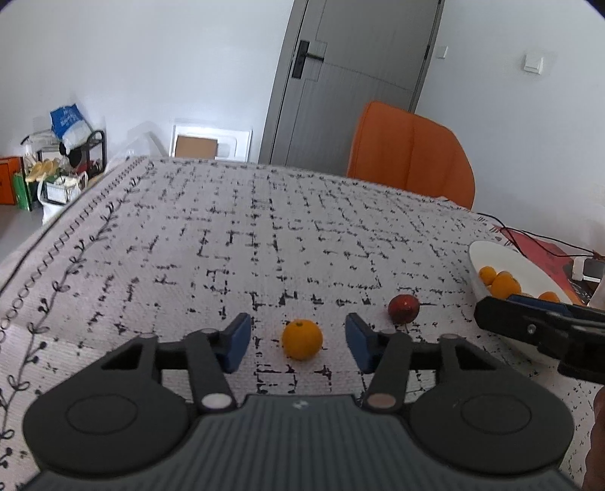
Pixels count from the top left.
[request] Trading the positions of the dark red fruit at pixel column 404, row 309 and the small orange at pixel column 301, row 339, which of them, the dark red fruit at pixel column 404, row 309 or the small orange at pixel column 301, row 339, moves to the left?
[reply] the dark red fruit
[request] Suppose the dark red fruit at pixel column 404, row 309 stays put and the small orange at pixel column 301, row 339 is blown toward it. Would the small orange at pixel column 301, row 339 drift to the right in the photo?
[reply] yes
